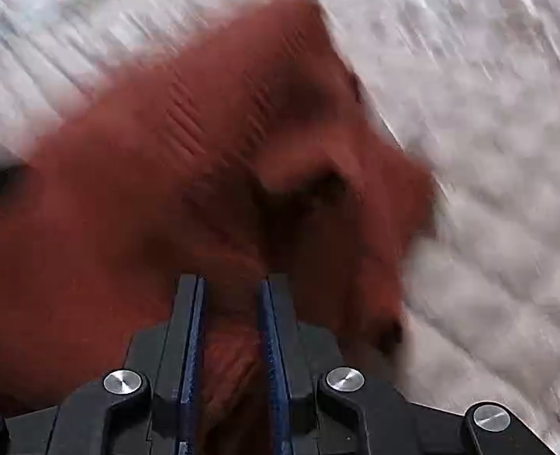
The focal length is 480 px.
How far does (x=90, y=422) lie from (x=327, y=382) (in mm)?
40

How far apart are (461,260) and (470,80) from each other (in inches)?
4.77

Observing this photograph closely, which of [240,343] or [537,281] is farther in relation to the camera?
[537,281]

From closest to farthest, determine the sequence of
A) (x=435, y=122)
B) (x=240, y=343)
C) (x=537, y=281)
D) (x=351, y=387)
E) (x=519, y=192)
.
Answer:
(x=351, y=387) → (x=240, y=343) → (x=537, y=281) → (x=519, y=192) → (x=435, y=122)

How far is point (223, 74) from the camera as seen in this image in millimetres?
120

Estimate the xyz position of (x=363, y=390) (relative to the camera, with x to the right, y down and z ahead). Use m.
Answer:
(0.015, 0.029, 0.080)

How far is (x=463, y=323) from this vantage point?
0.500 ft

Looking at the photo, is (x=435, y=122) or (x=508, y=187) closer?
(x=508, y=187)

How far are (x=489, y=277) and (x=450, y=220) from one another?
0.103ft

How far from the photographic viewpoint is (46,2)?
182.3 centimetres

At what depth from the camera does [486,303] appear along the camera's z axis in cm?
15.5

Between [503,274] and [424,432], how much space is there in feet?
0.339

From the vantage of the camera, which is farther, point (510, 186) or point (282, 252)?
point (510, 186)

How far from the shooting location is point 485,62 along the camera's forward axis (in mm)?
247

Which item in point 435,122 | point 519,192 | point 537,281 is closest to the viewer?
point 537,281

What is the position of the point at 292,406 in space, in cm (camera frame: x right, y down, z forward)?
(0.3, 3.1, 7.8)

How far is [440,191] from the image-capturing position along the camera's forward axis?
0.195m

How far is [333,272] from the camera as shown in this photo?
12.7 cm

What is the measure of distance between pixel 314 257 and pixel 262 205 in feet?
0.064

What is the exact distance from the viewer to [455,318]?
155mm

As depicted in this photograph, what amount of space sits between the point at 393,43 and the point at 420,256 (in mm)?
171

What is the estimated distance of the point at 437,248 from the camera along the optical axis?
0.176m

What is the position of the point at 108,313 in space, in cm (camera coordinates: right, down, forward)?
(-4.1, 2.2, 11.0)
